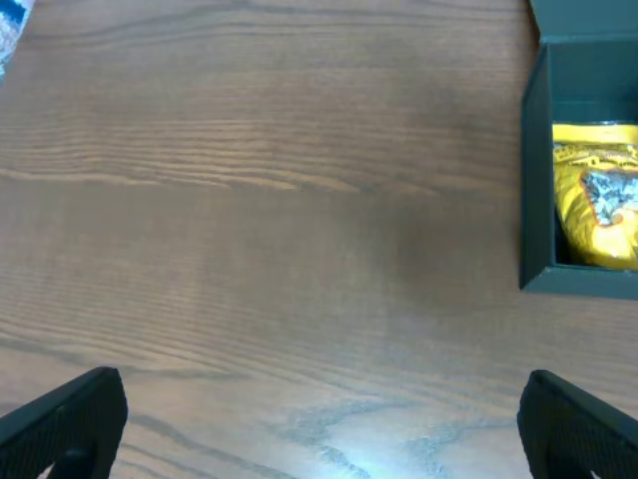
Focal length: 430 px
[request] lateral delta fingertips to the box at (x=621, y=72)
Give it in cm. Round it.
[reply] right 24
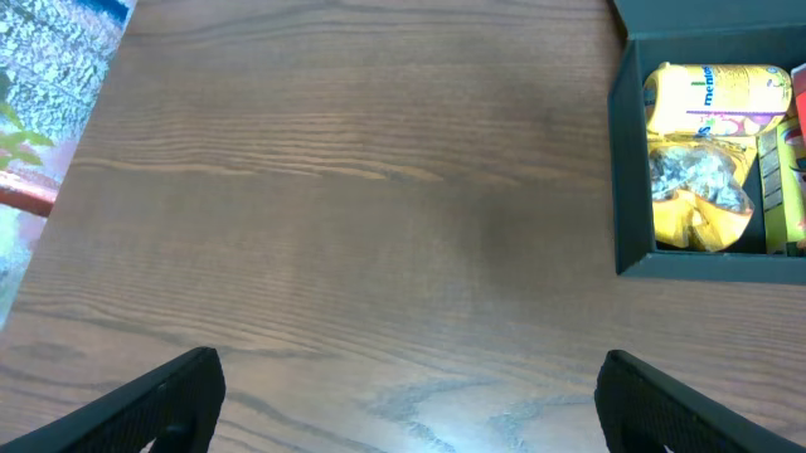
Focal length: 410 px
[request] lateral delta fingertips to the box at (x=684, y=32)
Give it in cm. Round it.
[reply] right 22
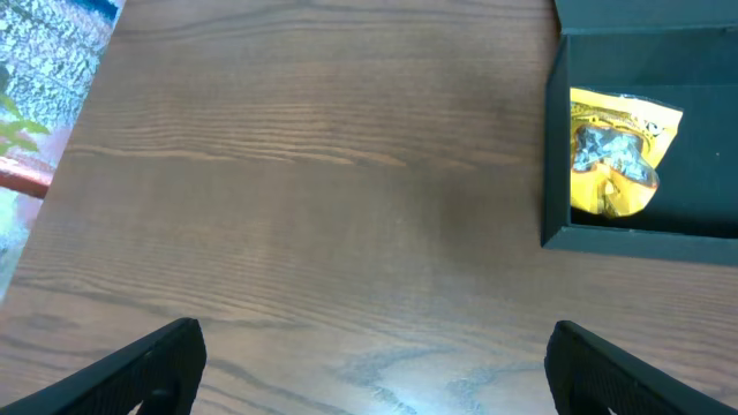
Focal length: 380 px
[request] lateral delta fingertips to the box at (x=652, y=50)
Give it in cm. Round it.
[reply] right 25
